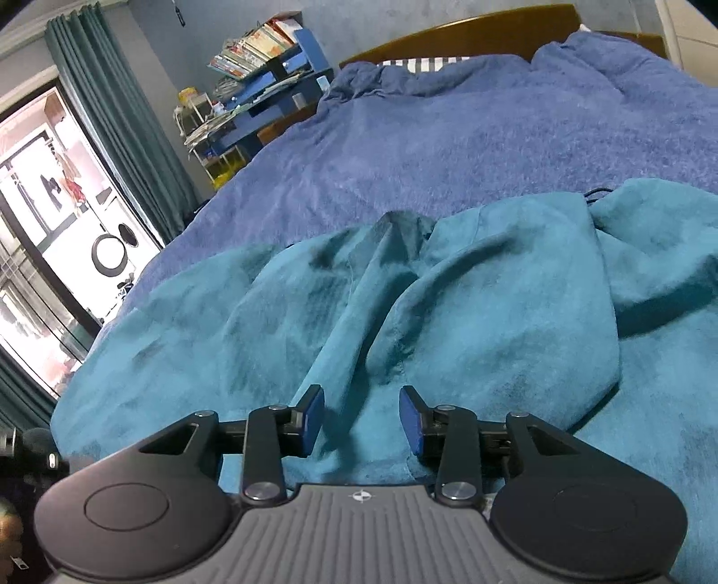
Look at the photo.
the surface at 288,87 distance from viewpoint	1.73m
3D dist the surface at 288,87 to the surface at 603,425	2.29m
the surface at 233,519 distance from the surface at 416,53	2.15m
d(the surface at 111,151, the surface at 530,431)	3.15m
the surface at 136,187 distance from viewpoint	2.20m
